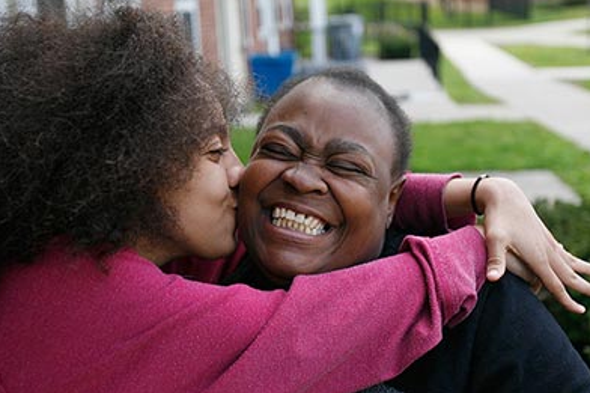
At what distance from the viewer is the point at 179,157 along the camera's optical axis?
1542 mm

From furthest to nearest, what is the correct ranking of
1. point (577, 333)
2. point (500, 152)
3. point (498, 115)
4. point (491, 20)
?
point (491, 20), point (498, 115), point (500, 152), point (577, 333)

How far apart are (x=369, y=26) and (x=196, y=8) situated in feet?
68.7

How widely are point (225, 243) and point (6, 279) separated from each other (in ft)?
1.36

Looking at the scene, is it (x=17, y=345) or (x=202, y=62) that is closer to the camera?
(x=17, y=345)

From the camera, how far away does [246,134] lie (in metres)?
5.37

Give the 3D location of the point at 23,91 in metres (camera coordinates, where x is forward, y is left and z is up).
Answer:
(1.51, 0.47, 0.18)

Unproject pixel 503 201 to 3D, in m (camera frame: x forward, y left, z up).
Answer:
(1.87, -0.46, -0.01)

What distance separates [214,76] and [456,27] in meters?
41.3

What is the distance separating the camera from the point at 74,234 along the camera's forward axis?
143 centimetres

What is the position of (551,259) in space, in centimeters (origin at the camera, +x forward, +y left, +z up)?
(177, -54, -13)

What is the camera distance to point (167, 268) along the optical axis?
1877 millimetres

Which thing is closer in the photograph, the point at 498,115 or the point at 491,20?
the point at 498,115

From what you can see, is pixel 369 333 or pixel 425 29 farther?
pixel 425 29

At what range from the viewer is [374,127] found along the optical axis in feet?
5.89

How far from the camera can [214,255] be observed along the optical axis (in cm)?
168

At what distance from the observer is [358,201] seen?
5.73ft

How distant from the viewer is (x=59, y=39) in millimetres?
1616

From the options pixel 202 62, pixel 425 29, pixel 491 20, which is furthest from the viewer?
pixel 491 20

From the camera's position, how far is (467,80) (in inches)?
776

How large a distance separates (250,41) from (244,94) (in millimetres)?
18111

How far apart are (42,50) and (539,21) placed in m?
42.9

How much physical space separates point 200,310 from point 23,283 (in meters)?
0.30
